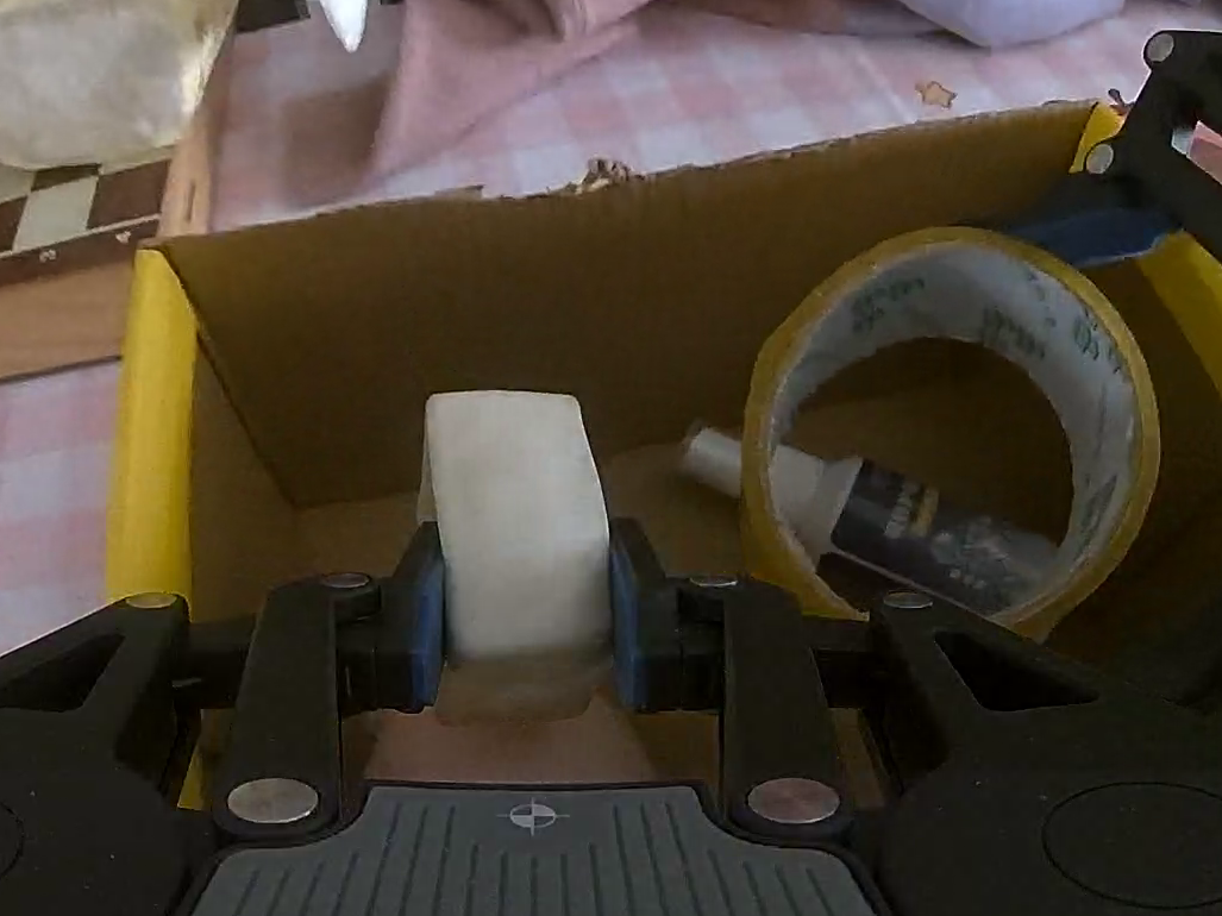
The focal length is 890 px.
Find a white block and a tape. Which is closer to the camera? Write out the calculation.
White block: at (518, 529), depth: about 13.2 cm
Tape: at (952, 422), depth: about 26.5 cm
Depths: 13.2 < 26.5
Answer: white block
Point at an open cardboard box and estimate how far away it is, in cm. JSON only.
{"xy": [417, 327], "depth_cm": 20.3}
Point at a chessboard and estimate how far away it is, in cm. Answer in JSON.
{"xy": [24, 208], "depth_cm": 29.0}
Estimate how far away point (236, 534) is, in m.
0.186
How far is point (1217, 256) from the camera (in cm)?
11.5
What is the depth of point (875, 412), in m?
0.270
